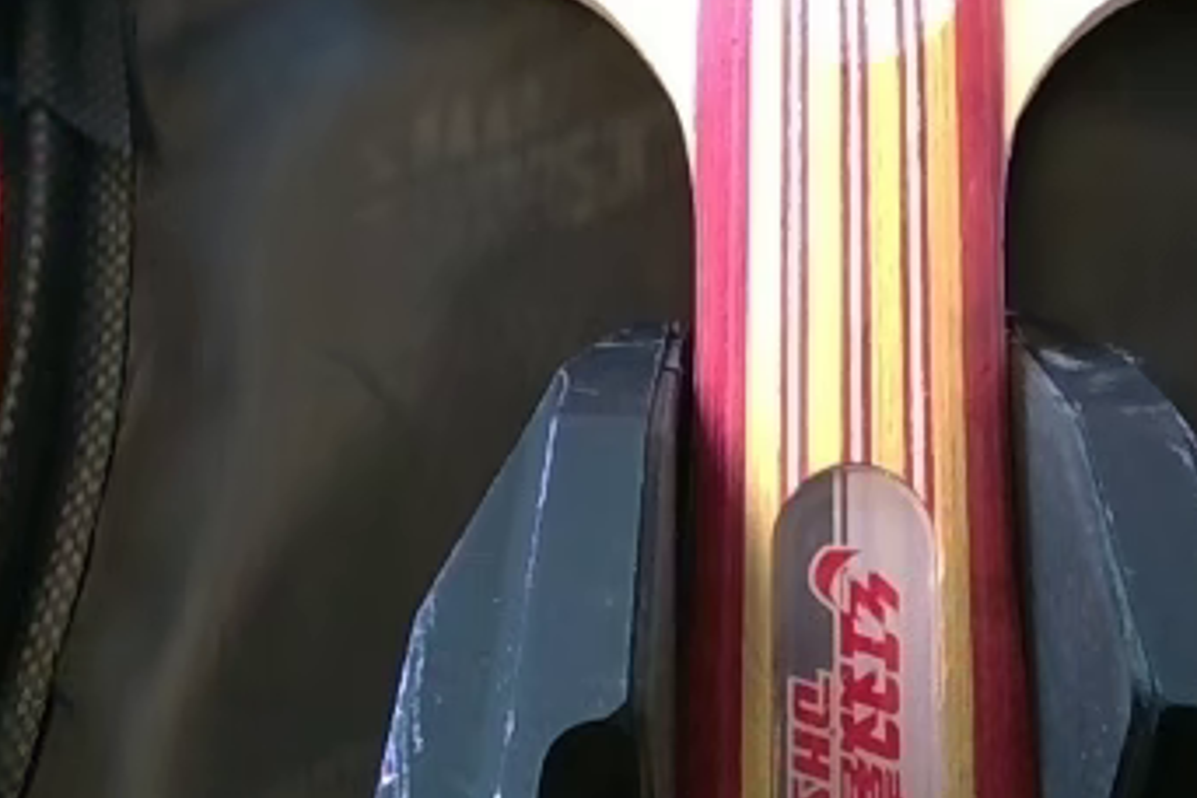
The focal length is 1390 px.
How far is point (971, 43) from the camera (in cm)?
11.4
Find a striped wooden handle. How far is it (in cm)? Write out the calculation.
Location: (859, 740)
Endpoints: (694, 395), (1006, 395)
Size in the image = 1006 - 694 = 312 px
True size ≈ 2.4 cm
Depth = focal length × true size / size in the image = 1390 × 2.4 / 312 = 10.7 cm
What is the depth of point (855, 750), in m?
0.099
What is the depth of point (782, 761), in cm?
9.9
